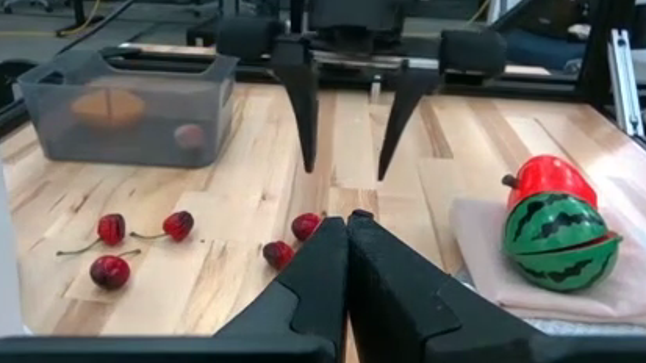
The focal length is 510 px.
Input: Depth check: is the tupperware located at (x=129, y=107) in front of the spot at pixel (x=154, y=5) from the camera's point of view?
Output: yes
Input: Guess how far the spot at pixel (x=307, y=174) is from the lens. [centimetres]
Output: Depth: 49.7 centimetres.
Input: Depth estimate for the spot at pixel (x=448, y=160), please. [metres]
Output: I'd say 0.548 metres.
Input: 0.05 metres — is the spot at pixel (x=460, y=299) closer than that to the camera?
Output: no
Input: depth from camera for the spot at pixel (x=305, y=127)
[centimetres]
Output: Roughly 35.5 centimetres.
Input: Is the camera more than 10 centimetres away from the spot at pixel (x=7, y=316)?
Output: yes
